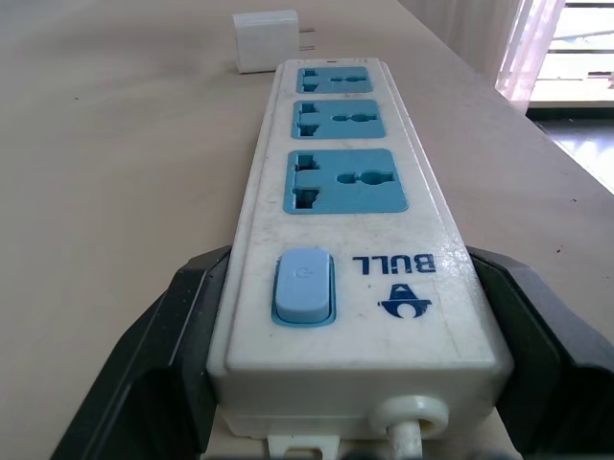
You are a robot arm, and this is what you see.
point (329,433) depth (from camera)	3.2 inches
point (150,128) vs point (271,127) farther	point (150,128)
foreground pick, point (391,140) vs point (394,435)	point (394,435)
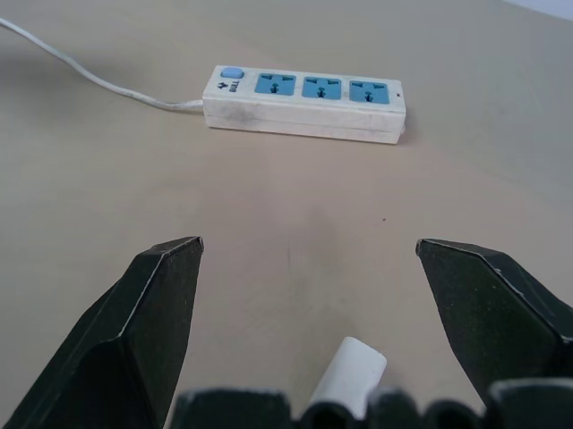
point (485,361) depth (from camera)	2.9 inches
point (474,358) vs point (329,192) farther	point (329,192)
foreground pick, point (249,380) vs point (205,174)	point (249,380)
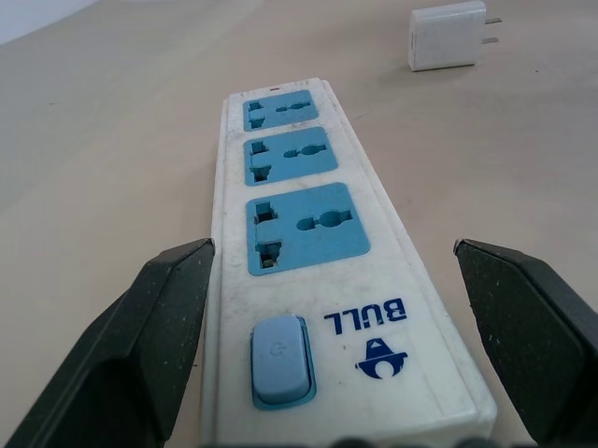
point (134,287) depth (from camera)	2.8 inches
